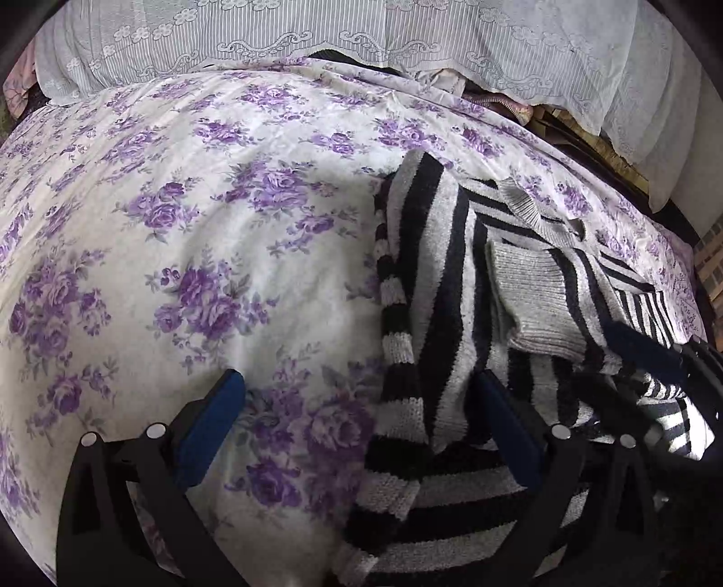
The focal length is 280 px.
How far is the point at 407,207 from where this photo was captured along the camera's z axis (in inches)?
5.34

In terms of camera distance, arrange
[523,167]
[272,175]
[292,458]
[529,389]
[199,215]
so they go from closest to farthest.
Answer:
1. [292,458]
2. [529,389]
3. [199,215]
4. [272,175]
5. [523,167]

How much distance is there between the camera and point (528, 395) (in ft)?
0.342

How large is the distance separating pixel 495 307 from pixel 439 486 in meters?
0.089

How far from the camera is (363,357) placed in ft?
0.375

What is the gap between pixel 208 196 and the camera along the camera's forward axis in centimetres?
14.6

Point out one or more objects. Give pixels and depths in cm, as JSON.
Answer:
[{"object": "black-and-grey striped knit sweater", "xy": [433, 280], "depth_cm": 11.7}, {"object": "floral bedsheet", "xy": [190, 252], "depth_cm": 12.3}, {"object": "grey cuff", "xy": [533, 307], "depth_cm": 12.4}]

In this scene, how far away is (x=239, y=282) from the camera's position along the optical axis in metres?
0.121

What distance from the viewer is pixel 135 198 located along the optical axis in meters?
0.123

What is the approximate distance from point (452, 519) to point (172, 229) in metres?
0.190

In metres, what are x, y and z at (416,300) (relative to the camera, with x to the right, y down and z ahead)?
(0.025, 0.002, 0.116)

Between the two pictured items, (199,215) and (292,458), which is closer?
(292,458)

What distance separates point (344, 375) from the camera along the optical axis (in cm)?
10.8

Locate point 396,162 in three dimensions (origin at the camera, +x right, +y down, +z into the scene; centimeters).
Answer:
(3.5, -11.9, 22.5)

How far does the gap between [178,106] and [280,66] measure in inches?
7.87

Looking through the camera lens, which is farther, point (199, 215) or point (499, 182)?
point (499, 182)

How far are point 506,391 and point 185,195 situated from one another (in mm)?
197

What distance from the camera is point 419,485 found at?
0.246 feet
